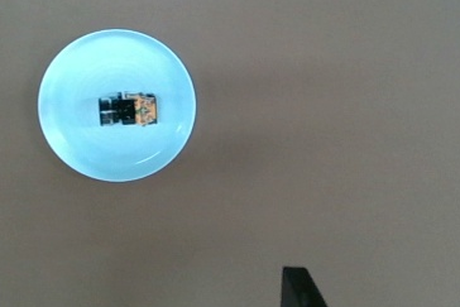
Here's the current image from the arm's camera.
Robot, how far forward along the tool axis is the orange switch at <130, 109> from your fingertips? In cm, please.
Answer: 41.5 cm
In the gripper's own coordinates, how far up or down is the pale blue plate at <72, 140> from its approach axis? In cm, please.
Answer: Down 4.0 cm
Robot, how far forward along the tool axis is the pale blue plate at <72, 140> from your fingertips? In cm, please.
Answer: 43.3 cm
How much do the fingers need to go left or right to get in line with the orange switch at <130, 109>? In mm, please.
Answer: Left 37 mm
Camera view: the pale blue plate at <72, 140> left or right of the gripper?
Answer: Left
